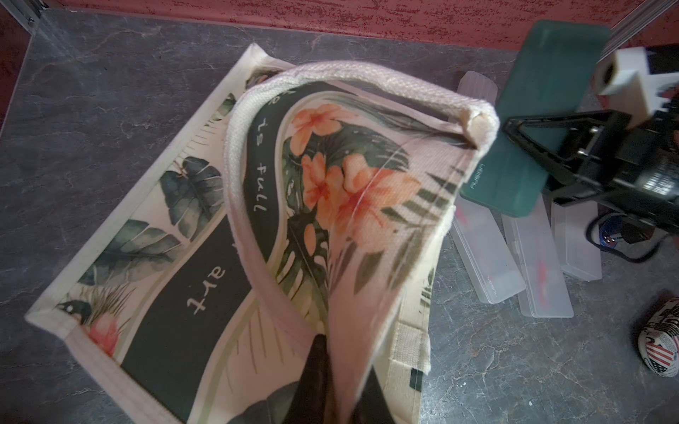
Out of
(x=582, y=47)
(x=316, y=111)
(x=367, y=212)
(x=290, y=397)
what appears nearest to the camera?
(x=367, y=212)

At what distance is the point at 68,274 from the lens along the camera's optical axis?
0.270 m

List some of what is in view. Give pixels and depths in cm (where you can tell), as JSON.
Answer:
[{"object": "case", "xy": [543, 92], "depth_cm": 24.9}, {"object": "bag", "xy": [184, 239], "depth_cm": 28.9}, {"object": "ball", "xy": [662, 348]}]

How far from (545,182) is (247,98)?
0.304 m

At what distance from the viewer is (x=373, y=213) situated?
95mm

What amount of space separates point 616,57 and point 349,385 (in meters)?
0.381

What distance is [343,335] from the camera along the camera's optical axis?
0.255 ft

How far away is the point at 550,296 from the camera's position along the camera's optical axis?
35.6cm

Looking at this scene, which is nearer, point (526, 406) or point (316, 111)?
point (316, 111)

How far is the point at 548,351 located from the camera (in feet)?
1.180

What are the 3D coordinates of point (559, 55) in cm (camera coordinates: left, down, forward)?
(-23.2, -15.1, 24.7)

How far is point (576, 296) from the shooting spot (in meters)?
0.400

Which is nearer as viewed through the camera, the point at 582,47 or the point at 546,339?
the point at 582,47

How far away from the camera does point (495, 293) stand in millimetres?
348

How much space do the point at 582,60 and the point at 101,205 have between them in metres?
0.569

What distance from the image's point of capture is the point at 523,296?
368 millimetres

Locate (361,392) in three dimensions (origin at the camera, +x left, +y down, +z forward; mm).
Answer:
(-7, 47, 66)

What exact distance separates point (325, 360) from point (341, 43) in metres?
0.530
